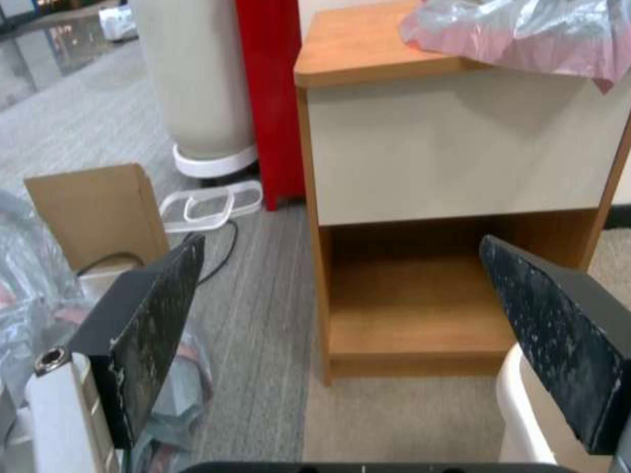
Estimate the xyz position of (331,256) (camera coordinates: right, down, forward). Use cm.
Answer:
(3.3, 3.2, 71.5)

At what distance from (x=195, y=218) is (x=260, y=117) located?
322 mm

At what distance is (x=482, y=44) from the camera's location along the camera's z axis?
0.335 meters

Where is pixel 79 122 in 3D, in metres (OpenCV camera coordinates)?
(-1.296, -0.472, 1.802)

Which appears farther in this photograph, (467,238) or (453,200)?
(467,238)

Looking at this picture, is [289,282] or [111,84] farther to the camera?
[111,84]

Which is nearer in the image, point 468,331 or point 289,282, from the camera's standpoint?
point 468,331

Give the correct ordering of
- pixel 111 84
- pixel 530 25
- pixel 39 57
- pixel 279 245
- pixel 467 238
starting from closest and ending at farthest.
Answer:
1. pixel 530 25
2. pixel 467 238
3. pixel 279 245
4. pixel 111 84
5. pixel 39 57

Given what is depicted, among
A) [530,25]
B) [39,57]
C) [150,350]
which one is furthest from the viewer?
[39,57]

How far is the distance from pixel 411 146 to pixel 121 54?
326.6cm

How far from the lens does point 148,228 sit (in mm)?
862

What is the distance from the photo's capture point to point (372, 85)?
0.376 metres

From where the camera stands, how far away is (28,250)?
658 millimetres

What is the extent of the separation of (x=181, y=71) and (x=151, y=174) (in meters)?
0.461

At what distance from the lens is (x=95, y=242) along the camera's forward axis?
86.7 cm

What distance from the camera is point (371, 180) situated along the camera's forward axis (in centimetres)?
43.4

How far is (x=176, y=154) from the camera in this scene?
3.735 ft

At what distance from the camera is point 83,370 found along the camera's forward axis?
0.225ft

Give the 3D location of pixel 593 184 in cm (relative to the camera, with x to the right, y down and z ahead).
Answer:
(34.2, -4.8, 41.2)

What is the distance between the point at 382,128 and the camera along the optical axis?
40.0cm

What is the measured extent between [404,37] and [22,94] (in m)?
2.942

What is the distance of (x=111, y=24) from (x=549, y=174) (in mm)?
3975

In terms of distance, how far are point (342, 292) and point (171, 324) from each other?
0.596 metres
